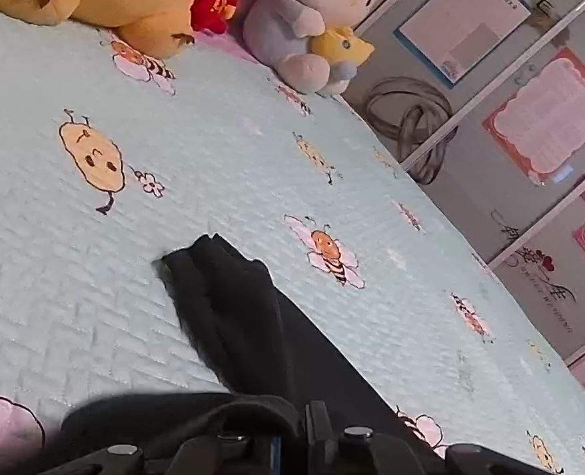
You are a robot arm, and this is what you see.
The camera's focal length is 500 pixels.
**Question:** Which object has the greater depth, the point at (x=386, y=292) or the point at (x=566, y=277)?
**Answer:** The point at (x=566, y=277)

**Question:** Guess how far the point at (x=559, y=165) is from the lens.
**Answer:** Approx. 217 cm

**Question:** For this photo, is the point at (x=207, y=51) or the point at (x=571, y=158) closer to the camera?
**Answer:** The point at (x=207, y=51)

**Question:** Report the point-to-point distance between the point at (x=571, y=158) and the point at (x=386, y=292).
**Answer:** Approx. 193 cm

